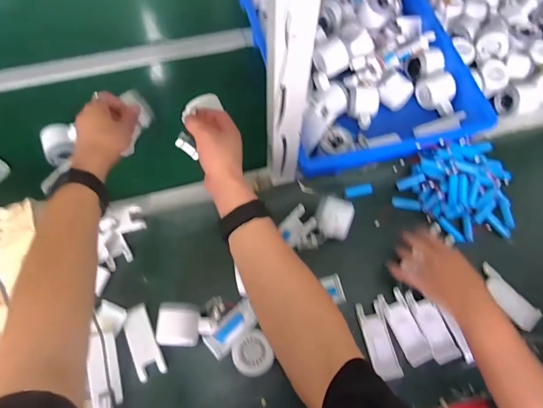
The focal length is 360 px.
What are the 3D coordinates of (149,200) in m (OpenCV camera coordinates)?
(-0.214, -0.005, 0.635)

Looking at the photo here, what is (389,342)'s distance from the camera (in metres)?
0.544

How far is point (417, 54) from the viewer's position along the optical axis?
2.257ft

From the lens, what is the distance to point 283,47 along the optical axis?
0.352 metres

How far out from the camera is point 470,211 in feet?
2.025

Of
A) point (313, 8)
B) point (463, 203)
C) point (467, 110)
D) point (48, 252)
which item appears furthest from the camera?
point (467, 110)

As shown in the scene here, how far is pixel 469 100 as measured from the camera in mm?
674

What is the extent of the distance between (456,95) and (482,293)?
1.357 feet

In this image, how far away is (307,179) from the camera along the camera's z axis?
0.649 metres

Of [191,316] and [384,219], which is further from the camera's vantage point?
[384,219]

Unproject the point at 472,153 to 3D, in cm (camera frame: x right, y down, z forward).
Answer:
(35.1, -8.8, 61.4)

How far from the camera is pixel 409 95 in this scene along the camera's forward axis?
0.702 meters

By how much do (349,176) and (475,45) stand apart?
40.4 centimetres

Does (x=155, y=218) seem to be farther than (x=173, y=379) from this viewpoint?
Yes

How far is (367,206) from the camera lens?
0.632 metres

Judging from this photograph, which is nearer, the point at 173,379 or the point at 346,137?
the point at 173,379

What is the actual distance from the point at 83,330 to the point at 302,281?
234mm

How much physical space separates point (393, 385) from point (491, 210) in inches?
13.43

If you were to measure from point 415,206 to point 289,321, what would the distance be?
1.209 ft

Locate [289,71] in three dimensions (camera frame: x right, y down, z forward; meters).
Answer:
(0.020, -0.141, 0.382)

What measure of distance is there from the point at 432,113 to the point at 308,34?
457 mm

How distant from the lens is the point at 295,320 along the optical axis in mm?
388

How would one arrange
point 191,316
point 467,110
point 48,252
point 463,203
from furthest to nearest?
point 467,110
point 463,203
point 191,316
point 48,252
